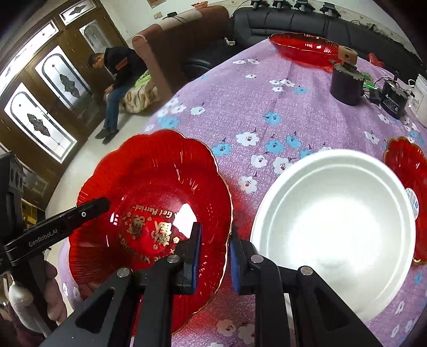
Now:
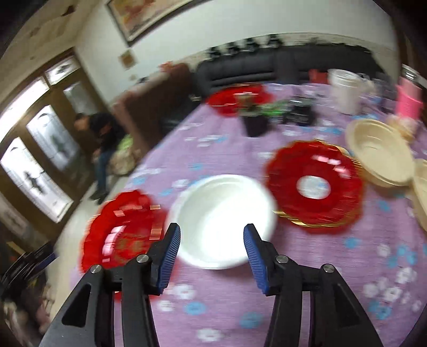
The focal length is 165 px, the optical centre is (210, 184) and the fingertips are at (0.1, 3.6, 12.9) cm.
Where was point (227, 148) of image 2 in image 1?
[314, 105]
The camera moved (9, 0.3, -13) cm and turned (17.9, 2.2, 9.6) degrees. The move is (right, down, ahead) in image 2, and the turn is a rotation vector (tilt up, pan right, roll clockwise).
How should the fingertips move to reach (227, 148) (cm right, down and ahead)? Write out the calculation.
Same point in image 1: (314, 105)
Lens distortion: too large to triangulate
Depth by eye ≈ 34.6 cm
Right of the camera ≈ 3.5 cm
Down from the camera ≈ -7.7 cm
Offset = (right, down, depth) − fingertips = (3.5, -7.7, 34.6) − (0.1, 3.6, 12.9) = (3.4, -11.3, 21.7) cm
Would closing now pinch that exact spot? no
